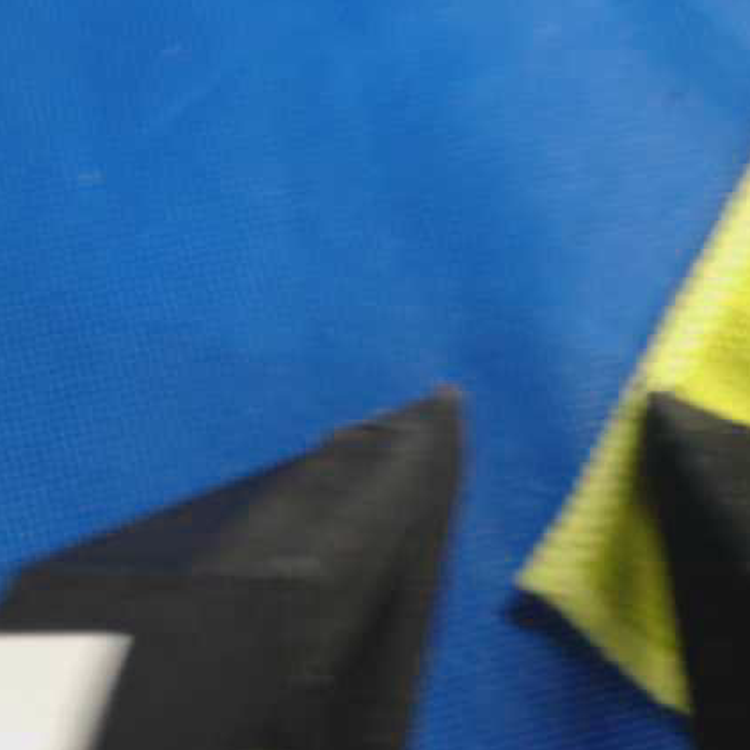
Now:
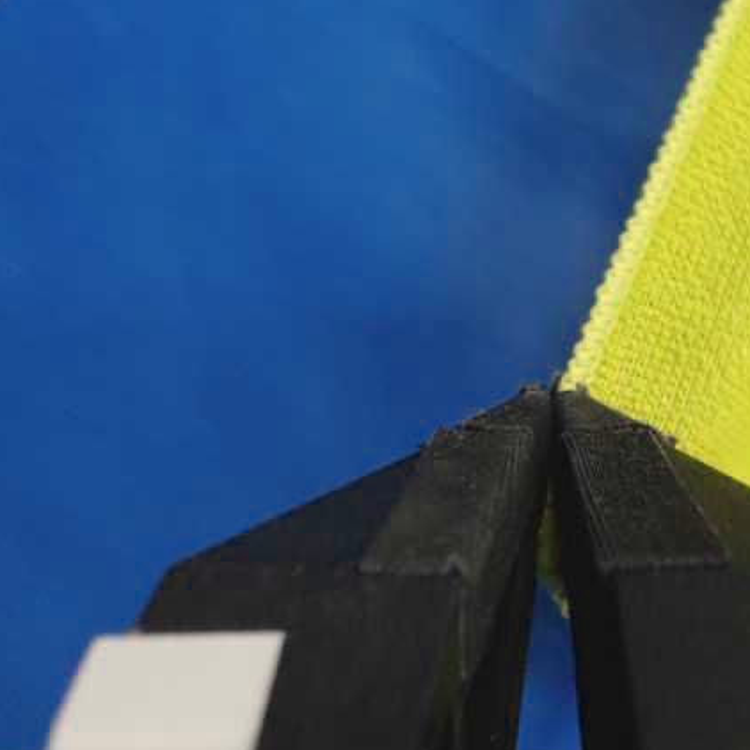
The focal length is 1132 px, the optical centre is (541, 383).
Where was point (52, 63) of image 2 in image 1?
out of view
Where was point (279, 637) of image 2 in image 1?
on the gripper
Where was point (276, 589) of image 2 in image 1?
on the gripper
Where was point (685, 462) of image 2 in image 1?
on the gripper
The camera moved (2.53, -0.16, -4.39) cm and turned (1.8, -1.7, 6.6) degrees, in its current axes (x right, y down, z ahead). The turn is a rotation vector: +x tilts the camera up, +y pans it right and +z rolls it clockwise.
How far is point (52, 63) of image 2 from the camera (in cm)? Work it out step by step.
In image 1: out of view, so can't triangulate
Estimated depth ~ 22.0 cm
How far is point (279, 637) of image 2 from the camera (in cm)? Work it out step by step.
In image 1: it moves with the camera, so can't triangulate
Estimated depth ~ 8.8 cm
